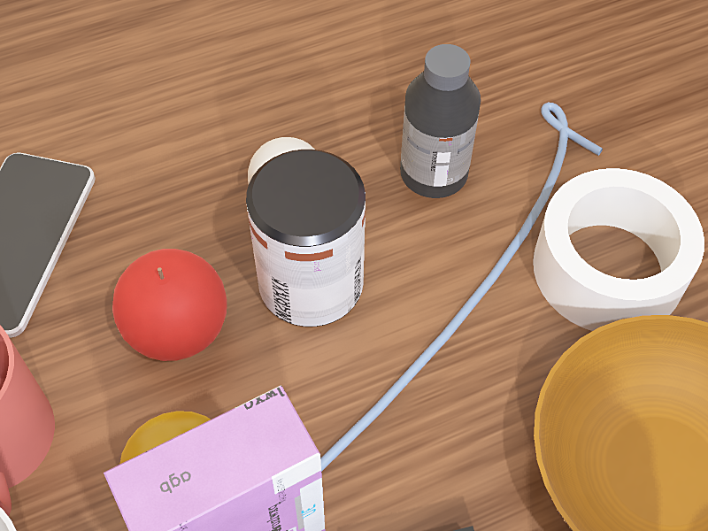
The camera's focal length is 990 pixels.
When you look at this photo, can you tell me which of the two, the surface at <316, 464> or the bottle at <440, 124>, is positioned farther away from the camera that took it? bottle at <440, 124>
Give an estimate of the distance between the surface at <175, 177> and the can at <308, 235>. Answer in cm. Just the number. 19.9
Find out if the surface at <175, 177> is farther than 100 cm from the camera no
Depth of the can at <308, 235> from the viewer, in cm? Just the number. 59.4
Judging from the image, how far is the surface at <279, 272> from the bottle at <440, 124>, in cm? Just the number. 15.3
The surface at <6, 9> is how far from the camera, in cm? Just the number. 84.7
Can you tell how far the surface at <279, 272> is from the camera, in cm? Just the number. 62.8
